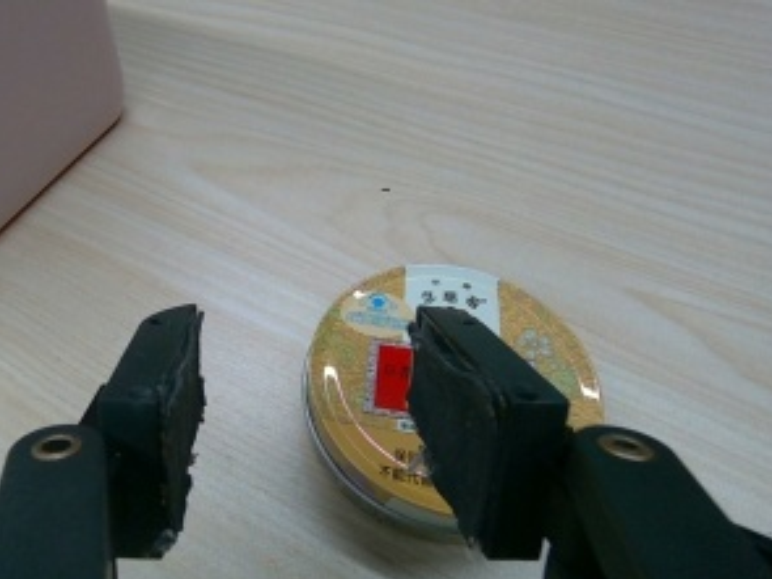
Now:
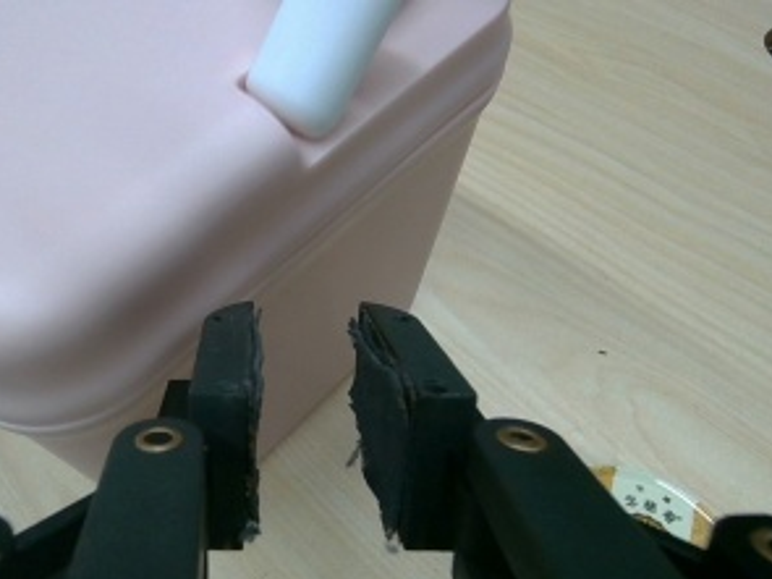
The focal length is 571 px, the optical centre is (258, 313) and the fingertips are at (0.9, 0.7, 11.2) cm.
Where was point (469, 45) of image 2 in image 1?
out of view
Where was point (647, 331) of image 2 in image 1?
[428, 162]
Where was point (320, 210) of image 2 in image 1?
out of view
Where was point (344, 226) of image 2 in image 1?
out of view
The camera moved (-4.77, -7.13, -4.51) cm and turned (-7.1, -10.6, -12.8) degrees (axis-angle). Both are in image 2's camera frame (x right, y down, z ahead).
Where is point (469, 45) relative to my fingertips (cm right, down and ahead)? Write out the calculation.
In image 1: out of view, so can't triangulate
Estimated depth ≈ 10.7 cm
Right of the camera = (x - centre x) * depth / focal length = (469 - 258) * 10.7 / 571 = 4.0 cm
Down from the camera = (y - centre y) * depth / focal length = (45 - 313) * 10.7 / 571 = -5.0 cm
Offset = (right, down, depth) - fingertips = (4.0, -5.0, 10.7) - (0.9, 0.7, 11.2) = (3.1, -5.7, -0.5) cm
If I closed now, would that point be between the fingertips? no
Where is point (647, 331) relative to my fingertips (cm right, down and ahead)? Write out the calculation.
In image 1: (428, 162)
Lens distortion: small
Corrected for the turn = (428, 162) rotated by (7.1, 10.6, 12.8) degrees = (603, 127)
Shift in y = 127 - 331 = -204 px
Pixels from centre = 127 - 313 = -186 px
Depth = (focal length * move down - pixels from centre * move ahead) / shift = (571 * (-7.13) - (-186) * (-4.51)) / (-204) = (-4071.23 - 838.86) / (-204) = -4910.09 / (-204) = 24.1 cm
Right of the camera ≈ 16.6 cm
Down from the camera ≈ 0.8 cm
Offset = (right, down, depth) - fingertips = (16.6, 0.8, 24.1) - (0.9, 0.7, 11.2) = (15.7, 0.1, 12.9) cm
If I closed now, would that point be between the fingertips? no
